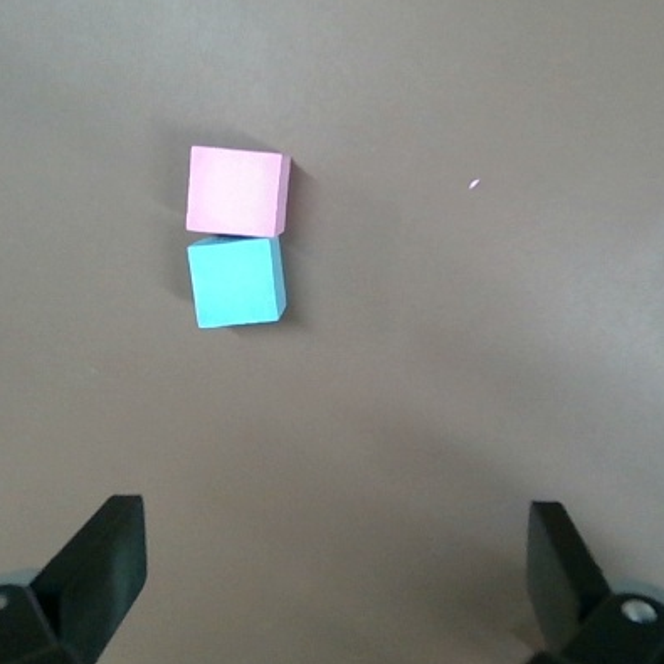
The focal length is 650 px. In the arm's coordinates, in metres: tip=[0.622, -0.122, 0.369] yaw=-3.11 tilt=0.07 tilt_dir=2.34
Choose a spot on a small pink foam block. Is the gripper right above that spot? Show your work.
Small pink foam block: pixel (236, 197)
Spot straight below the gripper: (344, 300)
Gap right in the image: about -0.073 m
Gap up in the image: about 0.085 m
Image right, in the arm's axes = (cos(yaw), sin(yaw)) = (cos(-3.11), sin(-3.11)) = (-1.000, -0.032)
Image up, in the arm's axes = (-sin(yaw), cos(yaw)) = (0.032, -1.000)
Move = gap right * image right + gap up * image up = -0.073 * (-1.000, -0.032) + 0.085 * (0.032, -1.000) = (0.076, -0.083) m
Goal = tip + move = (0.622, -0.122) + (0.076, -0.083) = (0.698, -0.205) m
Distance to move = sqrt(0.076^2 + (-0.083)^2) = 0.113 m
Lined up (within 0.02 m)? 0.113 >= 0.02, so no
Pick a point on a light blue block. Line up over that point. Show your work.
Light blue block: pixel (236, 273)
Spot straight below the gripper: (344, 300)
Gap right in the image: about -0.077 m
Gap up in the image: about 0.031 m
Image right, in the arm's axes = (cos(yaw), sin(yaw)) = (cos(-3.11), sin(-3.11)) = (-1.000, -0.032)
Image up, in the arm's axes = (-sin(yaw), cos(yaw)) = (0.032, -1.000)
Move = gap right * image right + gap up * image up = -0.077 * (-1.000, -0.032) + 0.031 * (0.032, -1.000) = (0.078, -0.029) m
Goal = tip + move = (0.622, -0.122) + (0.078, -0.029) = (0.700, -0.151) m
Distance to move = sqrt(0.078^2 + (-0.029)^2) = 0.083 m
Lined up before moving (within 0.02 m)? 0.083 >= 0.02, so no
